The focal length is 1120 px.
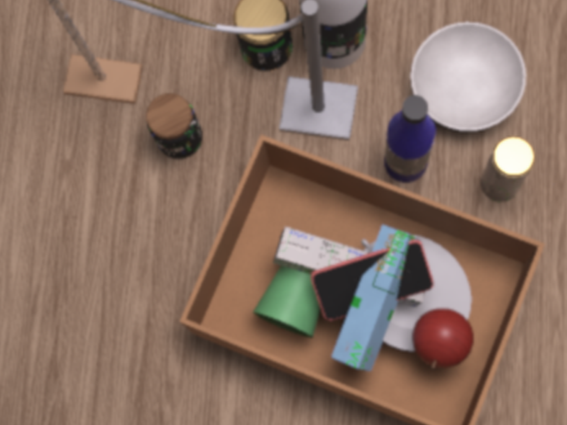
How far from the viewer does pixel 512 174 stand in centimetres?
138.8

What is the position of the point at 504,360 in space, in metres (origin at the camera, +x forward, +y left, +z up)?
(1.467, -0.290, -0.194)

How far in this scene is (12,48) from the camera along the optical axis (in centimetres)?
161.1

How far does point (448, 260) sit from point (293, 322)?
23.5 centimetres

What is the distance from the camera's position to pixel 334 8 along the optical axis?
1375 mm

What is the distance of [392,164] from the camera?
1.468 meters

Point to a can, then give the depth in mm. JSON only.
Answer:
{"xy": [263, 15], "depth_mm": 1480}

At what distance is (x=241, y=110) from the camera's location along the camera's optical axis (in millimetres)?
1568

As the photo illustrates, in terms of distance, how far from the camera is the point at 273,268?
151.1 centimetres

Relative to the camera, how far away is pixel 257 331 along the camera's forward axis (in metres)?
1.492

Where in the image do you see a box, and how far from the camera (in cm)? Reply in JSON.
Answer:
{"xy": [373, 303], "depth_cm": 137.8}

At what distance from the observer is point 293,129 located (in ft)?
5.061

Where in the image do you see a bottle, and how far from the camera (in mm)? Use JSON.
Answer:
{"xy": [409, 141], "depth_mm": 1374}

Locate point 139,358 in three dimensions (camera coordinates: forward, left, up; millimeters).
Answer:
(1496, 194, -197)

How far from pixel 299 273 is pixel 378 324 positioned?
0.124 m
